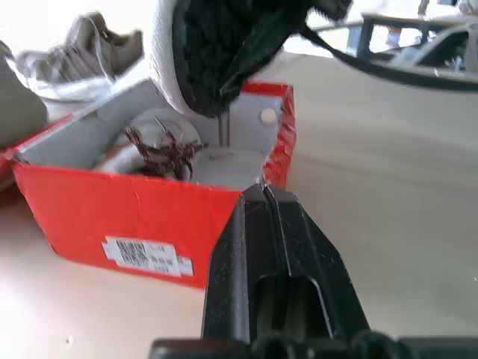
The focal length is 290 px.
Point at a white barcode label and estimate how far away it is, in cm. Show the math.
Position in the image: (148, 256)
Edges: (103, 248), (178, 261)
Span in pixels = √((178 - 103)² + (261 - 248)²) = 76 px
Physical span ≈ 4.8 cm
Depth = focal length · physical span / span in pixels = 290 · 4.8 / 76 = 18.3 cm
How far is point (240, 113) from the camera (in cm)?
29.2
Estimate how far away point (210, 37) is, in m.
0.13
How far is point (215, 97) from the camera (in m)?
0.15
